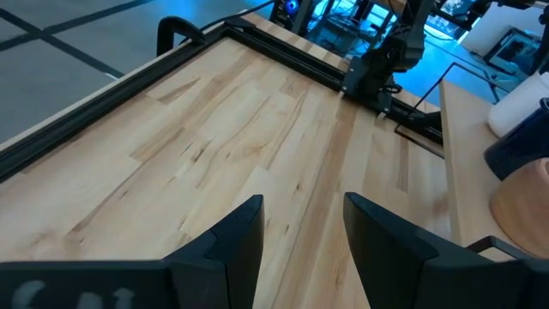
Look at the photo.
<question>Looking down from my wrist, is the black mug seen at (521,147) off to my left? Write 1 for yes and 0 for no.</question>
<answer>0</answer>
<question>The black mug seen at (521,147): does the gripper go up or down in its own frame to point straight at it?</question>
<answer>down</answer>
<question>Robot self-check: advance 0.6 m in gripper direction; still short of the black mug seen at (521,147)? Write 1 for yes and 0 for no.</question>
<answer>0</answer>
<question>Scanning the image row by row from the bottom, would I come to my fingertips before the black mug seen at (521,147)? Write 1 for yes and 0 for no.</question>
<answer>1</answer>
